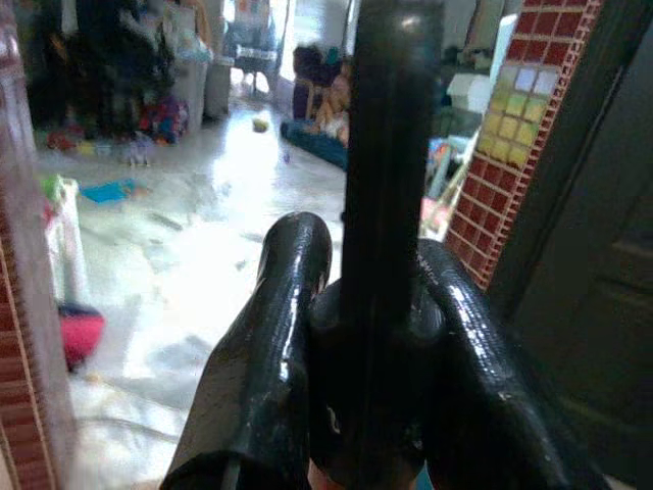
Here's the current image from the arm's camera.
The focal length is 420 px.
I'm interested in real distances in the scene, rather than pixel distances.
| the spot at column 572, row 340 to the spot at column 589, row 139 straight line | 0.443m |
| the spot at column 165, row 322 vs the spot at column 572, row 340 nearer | The spot at column 572, row 340 |
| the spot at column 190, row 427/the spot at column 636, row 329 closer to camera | The spot at column 190, row 427 |
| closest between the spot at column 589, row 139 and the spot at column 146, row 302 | The spot at column 589, row 139 |
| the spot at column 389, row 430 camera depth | 0.062m |
